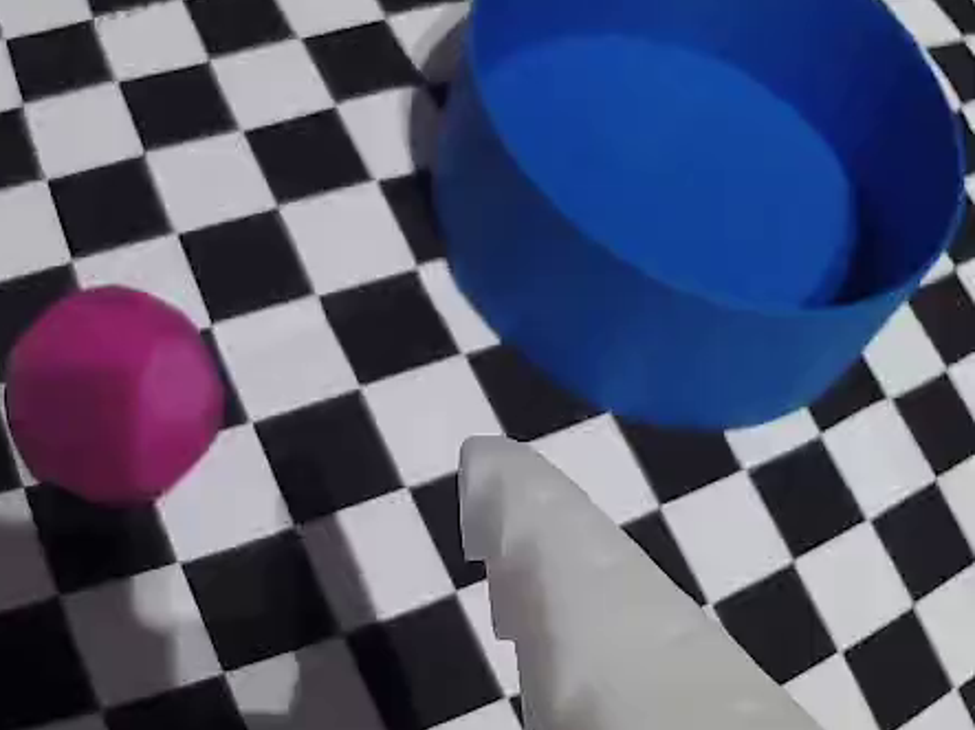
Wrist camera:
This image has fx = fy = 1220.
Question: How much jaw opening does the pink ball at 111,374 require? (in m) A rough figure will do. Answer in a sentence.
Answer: I'd say 0.03 m.

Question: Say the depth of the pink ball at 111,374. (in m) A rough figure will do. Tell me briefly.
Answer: Maybe 0.17 m.

